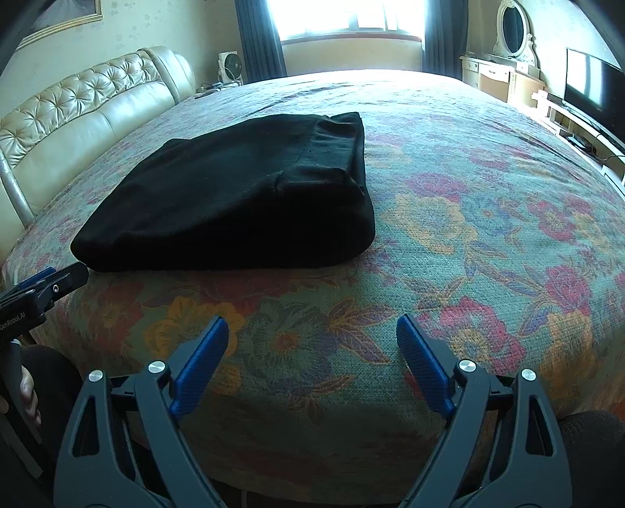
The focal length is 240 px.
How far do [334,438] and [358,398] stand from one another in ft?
0.070

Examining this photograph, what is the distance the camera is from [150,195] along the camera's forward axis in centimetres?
18.4

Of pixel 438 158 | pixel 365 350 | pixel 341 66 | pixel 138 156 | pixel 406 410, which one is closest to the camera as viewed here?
pixel 406 410

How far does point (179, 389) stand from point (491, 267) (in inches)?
6.84

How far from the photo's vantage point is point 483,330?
0.323 ft

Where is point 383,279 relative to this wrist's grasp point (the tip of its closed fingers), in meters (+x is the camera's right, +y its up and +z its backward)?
(0.038, 0.023, -0.003)

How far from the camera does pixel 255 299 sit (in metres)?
0.134

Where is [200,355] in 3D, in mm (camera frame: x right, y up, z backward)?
(-43, -38, -79)

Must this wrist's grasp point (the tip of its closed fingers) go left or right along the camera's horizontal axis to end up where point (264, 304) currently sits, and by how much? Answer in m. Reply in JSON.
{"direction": "left", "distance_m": 0.029}

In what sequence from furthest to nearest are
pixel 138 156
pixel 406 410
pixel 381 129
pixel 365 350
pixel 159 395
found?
pixel 138 156
pixel 381 129
pixel 365 350
pixel 406 410
pixel 159 395

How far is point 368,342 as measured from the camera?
10.8cm

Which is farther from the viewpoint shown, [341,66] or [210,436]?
[341,66]

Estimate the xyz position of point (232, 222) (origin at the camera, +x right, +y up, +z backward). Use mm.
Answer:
(-48, 20, -136)

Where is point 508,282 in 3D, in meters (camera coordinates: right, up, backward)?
(0.122, -0.017, -0.114)

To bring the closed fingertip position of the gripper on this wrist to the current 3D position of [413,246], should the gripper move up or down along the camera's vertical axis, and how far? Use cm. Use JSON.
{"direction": "up", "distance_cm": 4.2}

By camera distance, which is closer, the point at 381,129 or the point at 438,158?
the point at 438,158

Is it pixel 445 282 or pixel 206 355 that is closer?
pixel 206 355

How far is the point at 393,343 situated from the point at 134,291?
185 millimetres

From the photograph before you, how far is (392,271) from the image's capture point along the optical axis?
0.135 metres

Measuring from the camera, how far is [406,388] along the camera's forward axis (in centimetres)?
9.0

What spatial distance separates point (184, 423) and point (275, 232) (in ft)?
0.397

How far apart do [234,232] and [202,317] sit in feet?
0.181

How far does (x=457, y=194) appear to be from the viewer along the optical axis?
17.9cm

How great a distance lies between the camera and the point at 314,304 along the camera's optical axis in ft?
0.418

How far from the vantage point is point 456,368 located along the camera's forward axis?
65 millimetres

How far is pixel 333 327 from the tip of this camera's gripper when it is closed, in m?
0.015
